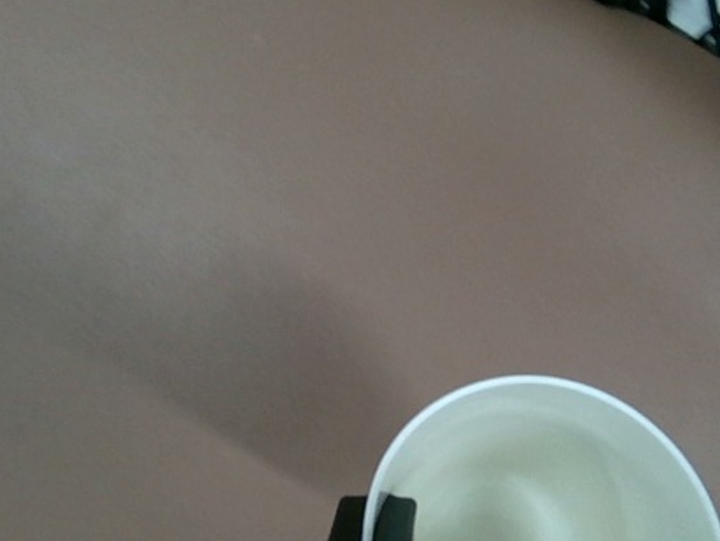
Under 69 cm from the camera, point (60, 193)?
yes
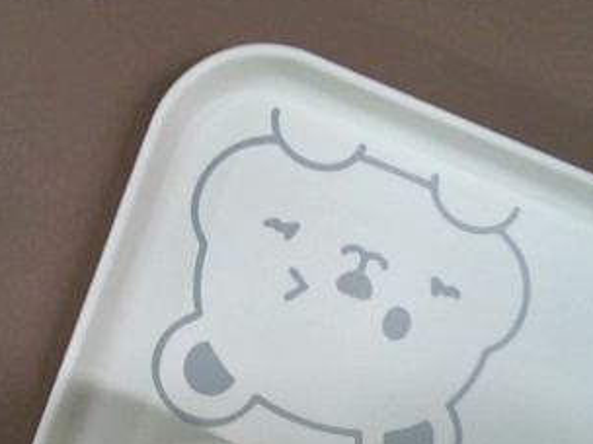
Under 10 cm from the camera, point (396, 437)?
no
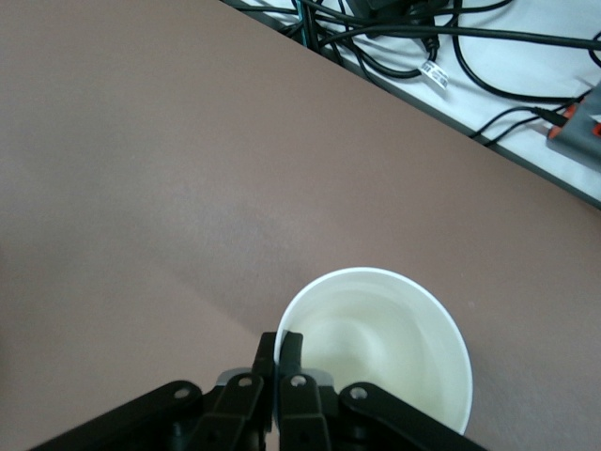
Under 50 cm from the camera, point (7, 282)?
yes
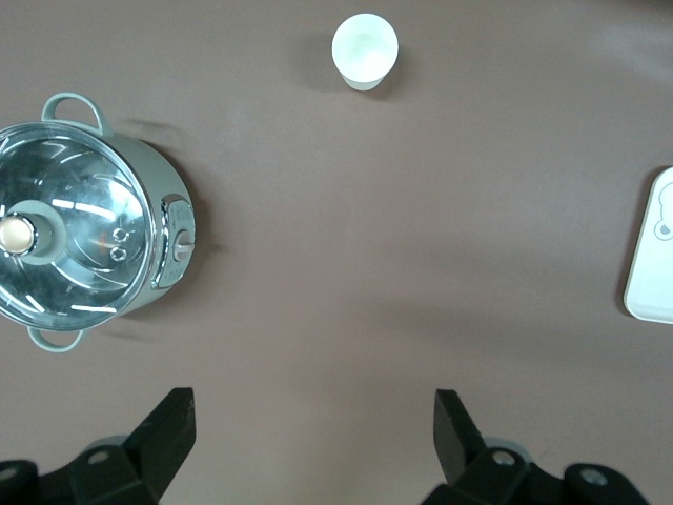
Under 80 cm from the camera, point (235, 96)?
yes
